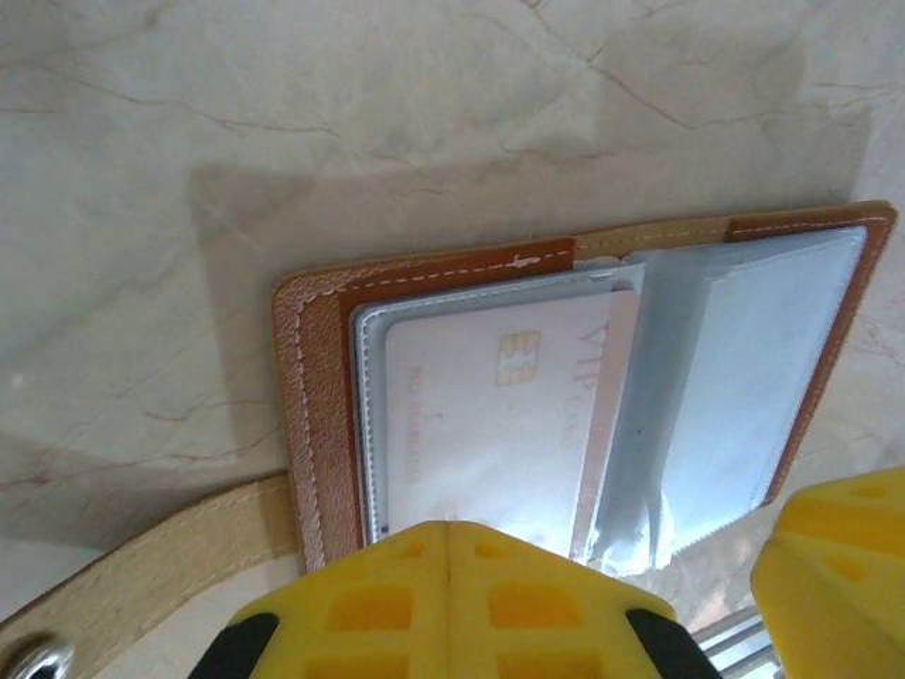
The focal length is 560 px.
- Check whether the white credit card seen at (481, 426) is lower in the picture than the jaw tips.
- no
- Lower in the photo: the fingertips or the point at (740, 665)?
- the point at (740, 665)
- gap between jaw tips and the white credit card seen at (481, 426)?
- 26 millimeters
